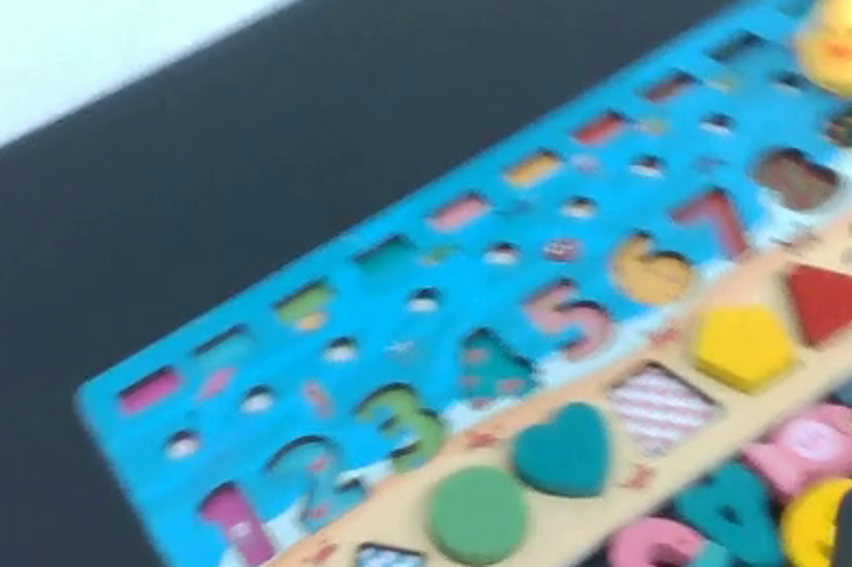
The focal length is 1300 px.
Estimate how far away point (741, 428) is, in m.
0.456
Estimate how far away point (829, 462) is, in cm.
44.0
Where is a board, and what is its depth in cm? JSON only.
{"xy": [174, 361], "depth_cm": 52.6}
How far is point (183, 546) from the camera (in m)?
0.464
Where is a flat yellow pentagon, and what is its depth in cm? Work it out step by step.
Location: (743, 346)
Endpoints: (701, 319), (789, 368)
Size in the image = sqrt((789 - 701)^2 + (368 - 319)^2) = 101 px
Physical size: about 3.6 cm
Distance from the camera = focal length * physical size / size in the image = 1300 * 3.6 / 101 = 46.3 cm
